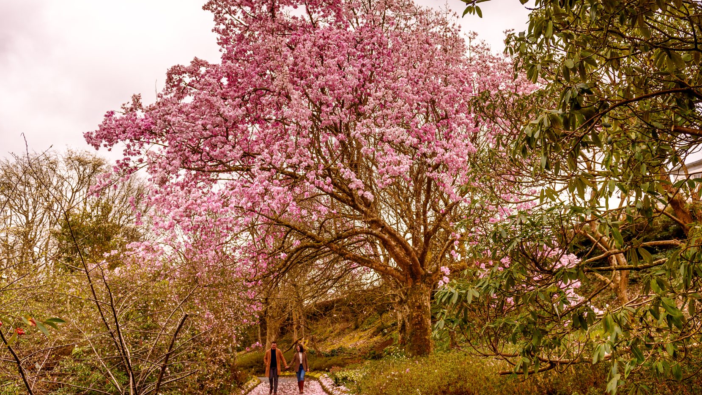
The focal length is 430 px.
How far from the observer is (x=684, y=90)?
2.42m

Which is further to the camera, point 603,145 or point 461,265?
point 461,265

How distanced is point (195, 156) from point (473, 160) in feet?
19.7

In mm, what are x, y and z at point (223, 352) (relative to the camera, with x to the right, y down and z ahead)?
(-3091, 3789, 10465)

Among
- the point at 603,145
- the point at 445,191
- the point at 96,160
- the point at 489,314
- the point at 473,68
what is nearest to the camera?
the point at 603,145

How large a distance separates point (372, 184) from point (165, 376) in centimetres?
586

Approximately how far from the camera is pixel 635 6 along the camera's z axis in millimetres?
2451

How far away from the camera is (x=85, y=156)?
20144mm

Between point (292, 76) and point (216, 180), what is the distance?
2.80 meters

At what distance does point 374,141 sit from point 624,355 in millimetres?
5944

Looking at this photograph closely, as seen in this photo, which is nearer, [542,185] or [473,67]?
[542,185]

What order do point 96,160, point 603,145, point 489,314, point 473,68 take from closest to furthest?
point 603,145 → point 489,314 → point 473,68 → point 96,160

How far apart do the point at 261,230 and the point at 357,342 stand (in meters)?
14.9

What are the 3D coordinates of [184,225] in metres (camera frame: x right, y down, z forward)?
(-3.25, 0.55, 8.42)

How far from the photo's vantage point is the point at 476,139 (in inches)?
383

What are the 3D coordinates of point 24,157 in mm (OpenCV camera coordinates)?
(-12584, -1560, 16759)

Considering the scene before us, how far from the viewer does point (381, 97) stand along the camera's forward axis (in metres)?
9.10

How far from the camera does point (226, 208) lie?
332 inches

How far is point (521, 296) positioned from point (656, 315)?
0.90 m

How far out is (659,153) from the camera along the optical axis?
3.00m

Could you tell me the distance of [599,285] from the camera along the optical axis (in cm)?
502

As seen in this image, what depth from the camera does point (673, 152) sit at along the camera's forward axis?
2.87 metres

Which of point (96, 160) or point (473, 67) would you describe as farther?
point (96, 160)
